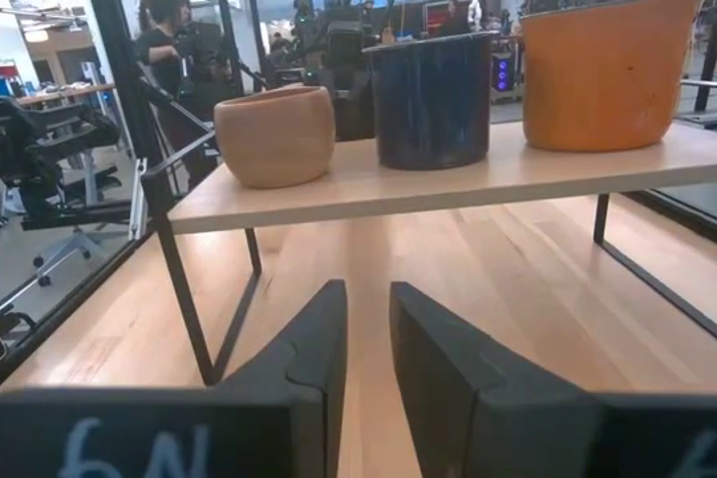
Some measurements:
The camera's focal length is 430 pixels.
Operator: What would it take, sideways and vertically, for the arm to point at the navy mug near (432,72)? (Unit: centimeters) No need to be exact.
Robot: 7 to the right, 6 up
Operator: How far is it, along the gripper's heading, from the fingertips to the navy mug near (432,72)? (Unit: centimeters) No need to be exact. Number only.
Robot: 22
